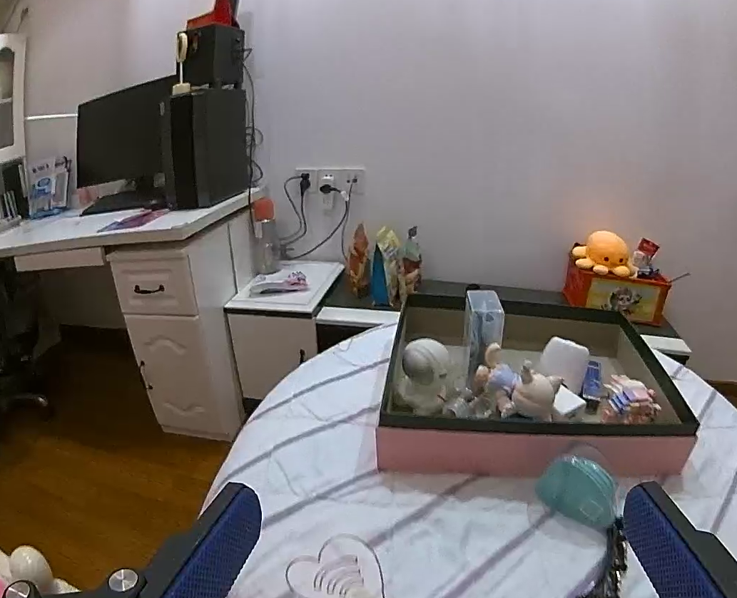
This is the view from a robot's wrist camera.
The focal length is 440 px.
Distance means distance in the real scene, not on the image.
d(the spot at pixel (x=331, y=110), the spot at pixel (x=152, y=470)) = 1.32 meters
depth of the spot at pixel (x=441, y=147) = 1.38 meters
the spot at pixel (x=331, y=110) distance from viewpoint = 1.40 meters
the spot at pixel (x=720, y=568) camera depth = 0.05 meters
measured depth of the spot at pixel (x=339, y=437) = 0.37 meters
